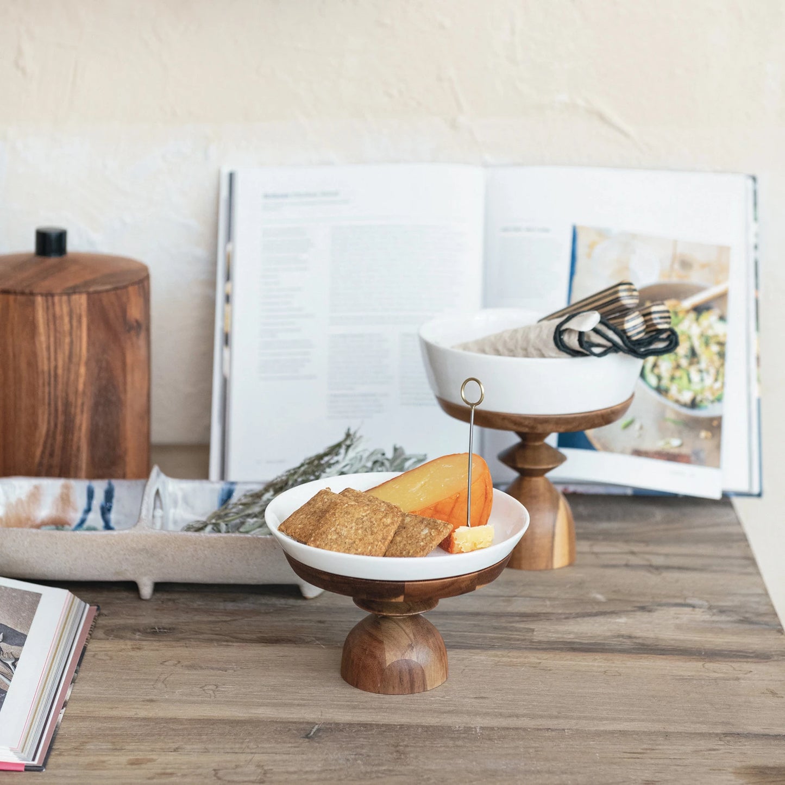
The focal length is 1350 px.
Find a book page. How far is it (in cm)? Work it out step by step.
Location: (634, 217)
Edge pixels: (571, 169), (717, 495)
Apparent size = sqrt((717 - 571)^2 + (495 - 169)^2) = 357 px
Actual size ≈ 29.1 cm
Distance from the camera = focal length * actual size / apparent size = 1350 * 29.1 / 357 = 110.0 cm
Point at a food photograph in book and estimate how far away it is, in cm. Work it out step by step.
Location: (677, 374)
Edge pixels: (651, 238), (679, 462)
Apparent size = sqrt((679 - 651)^2 + (462 - 238)^2) = 226 px
Actual size ≈ 18.3 cm
Distance from the camera = focal length * actual size / apparent size = 1350 * 18.3 / 226 = 109.3 cm
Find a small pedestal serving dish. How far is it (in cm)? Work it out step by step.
Location: (528, 412)
Edge pixels: (483, 311), (573, 560)
Apparent size = sqrt((573 - 483)^2 + (560 - 311)^2) = 265 px
Actual size ≈ 18.4 cm
Distance from the camera = focal length * actual size / apparent size = 1350 * 18.4 / 265 = 93.7 cm
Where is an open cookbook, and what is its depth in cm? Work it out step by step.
Location: (473, 254)
Edge pixels: (218, 301), (756, 317)
Apparent size = sqrt((756 - 218)^2 + (317 - 301)^2) = 538 px
Actual size ≈ 44.0 cm
Distance from the camera = focal length * actual size / apparent size = 1350 * 44.0 / 538 = 110.4 cm
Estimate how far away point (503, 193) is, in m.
1.10
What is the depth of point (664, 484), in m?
1.08
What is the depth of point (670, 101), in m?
1.10
